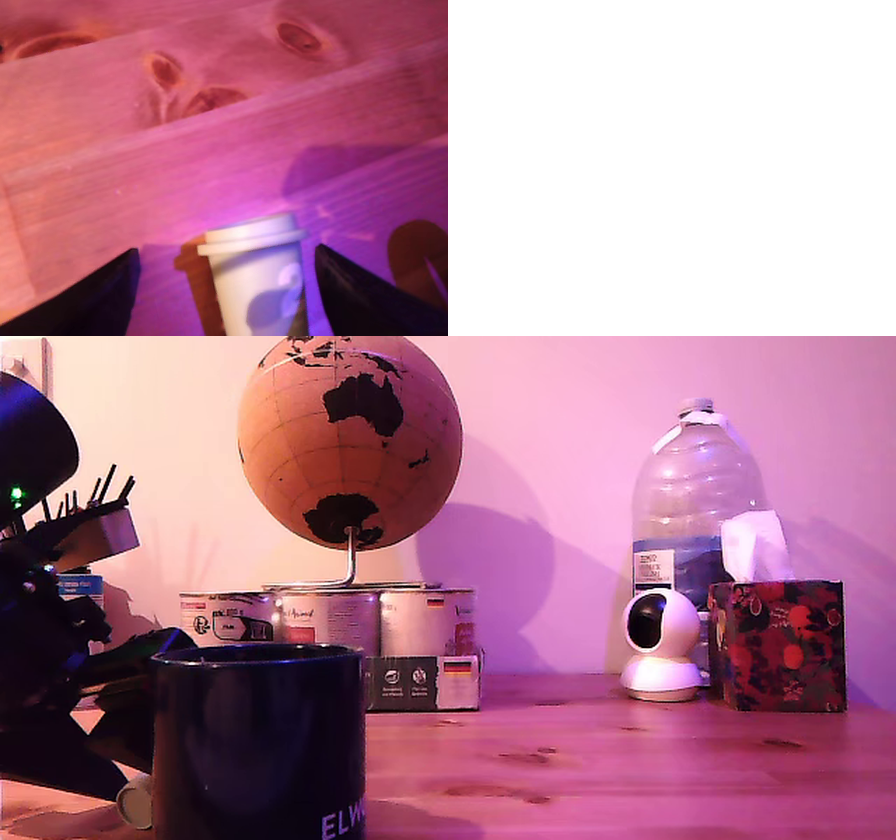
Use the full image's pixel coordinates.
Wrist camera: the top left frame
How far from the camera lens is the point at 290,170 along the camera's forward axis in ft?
0.521

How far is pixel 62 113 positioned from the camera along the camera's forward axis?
0.148 meters

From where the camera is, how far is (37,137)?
0.467 ft

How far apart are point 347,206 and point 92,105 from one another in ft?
0.363

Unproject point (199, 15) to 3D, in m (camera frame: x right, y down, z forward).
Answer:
(-0.011, -0.071, 0.178)

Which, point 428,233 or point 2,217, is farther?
point 428,233

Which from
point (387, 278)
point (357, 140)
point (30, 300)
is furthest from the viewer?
point (357, 140)

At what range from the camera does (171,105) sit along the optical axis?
0.159 m

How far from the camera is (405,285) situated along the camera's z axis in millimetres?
151

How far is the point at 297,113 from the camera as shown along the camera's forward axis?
0.170 m

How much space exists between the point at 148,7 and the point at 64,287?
0.408 ft

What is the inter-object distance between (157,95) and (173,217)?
0.052 m

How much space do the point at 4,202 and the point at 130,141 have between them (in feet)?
0.162

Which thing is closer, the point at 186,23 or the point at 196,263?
the point at 196,263

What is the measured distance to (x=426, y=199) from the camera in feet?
0.546

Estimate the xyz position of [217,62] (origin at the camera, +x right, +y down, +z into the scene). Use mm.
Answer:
(-3, -47, 171)

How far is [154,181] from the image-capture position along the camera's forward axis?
0.146m
